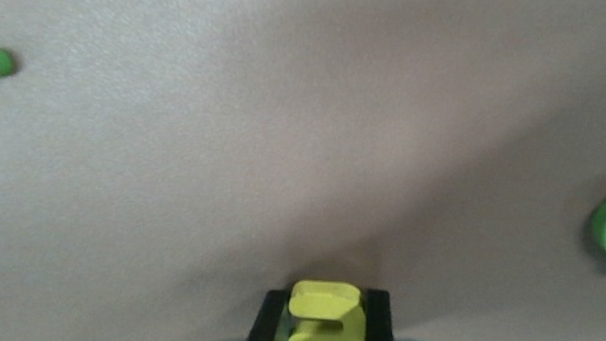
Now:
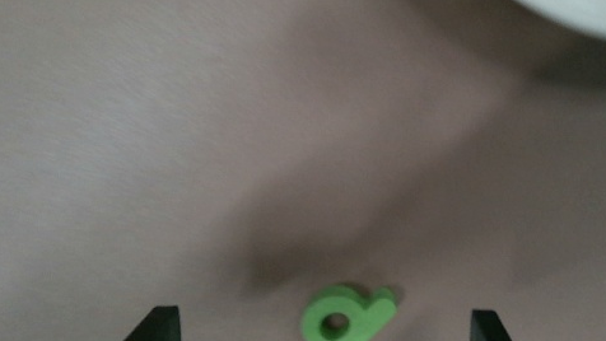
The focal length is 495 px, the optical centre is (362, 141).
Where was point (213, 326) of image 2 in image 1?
[490, 206]
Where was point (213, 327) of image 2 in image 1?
[489, 207]
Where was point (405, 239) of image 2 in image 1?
out of view
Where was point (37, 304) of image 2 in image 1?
[294, 138]
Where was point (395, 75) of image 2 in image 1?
out of view
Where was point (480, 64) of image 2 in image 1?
out of view
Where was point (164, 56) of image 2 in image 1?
out of view
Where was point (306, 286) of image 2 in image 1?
out of view
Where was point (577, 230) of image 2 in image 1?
out of view
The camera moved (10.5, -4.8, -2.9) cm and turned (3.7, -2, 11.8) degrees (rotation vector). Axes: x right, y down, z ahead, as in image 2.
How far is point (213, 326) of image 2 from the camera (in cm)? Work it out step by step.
In image 1: (490, 206)
Lens distortion: small
Corrected for the turn = (490, 206) rotated by (-3.7, 2, -11.8) degrees = (524, 209)
Disparity in x = 524 - 213 = 311 px
Pixels from centre = 524 - 362 = 162 px
Depth = (focal length · move right - pixels from centre · move ahead) / disparity = (495 · 10.5 - 162 · (-2.9)) / 311 = (5197.5 - (-469.8)) / 311 = 5667.3 / 311 = 18.2 cm
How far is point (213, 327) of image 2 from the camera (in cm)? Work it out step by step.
In image 1: (489, 207)
Lens distortion: small
Corrected for the turn = (489, 207) rotated by (-3.7, 2, -11.8) degrees = (523, 211)
Disparity in x = 523 - 213 = 310 px
Pixels from centre = 523 - 362 = 161 px
Depth = (focal length · move right - pixels from centre · move ahead) / disparity = (495 · 10.5 - 161 · (-2.9)) / 310 = (5197.5 - (-466.9)) / 310 = 5664.4 / 310 = 18.3 cm
